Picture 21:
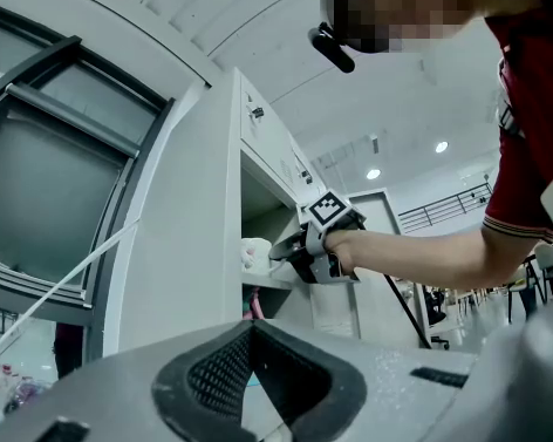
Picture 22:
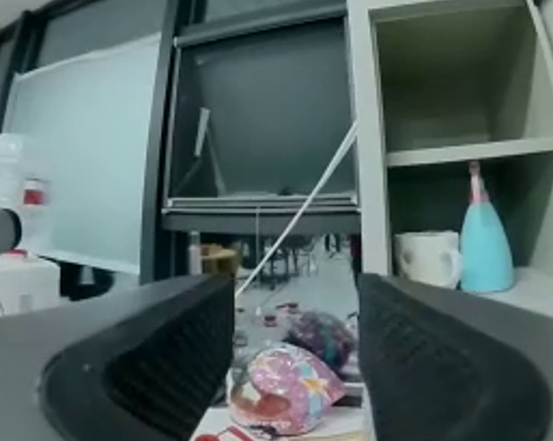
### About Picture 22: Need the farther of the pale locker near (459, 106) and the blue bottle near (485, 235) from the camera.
The pale locker

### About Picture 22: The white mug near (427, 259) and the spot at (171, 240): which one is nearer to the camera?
The white mug near (427, 259)

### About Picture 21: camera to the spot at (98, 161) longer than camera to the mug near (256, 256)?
Yes

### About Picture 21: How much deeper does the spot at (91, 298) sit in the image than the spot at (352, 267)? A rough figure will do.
13 cm

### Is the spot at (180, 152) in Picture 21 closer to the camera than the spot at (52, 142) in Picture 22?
Yes

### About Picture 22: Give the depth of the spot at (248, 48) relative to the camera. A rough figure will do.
138 cm

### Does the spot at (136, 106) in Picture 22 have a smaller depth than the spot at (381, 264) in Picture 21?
No

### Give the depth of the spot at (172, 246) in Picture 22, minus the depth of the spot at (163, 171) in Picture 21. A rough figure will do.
103 cm

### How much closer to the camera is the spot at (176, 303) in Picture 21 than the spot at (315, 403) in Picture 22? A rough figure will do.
72 cm

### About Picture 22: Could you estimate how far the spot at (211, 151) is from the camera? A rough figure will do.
154 cm

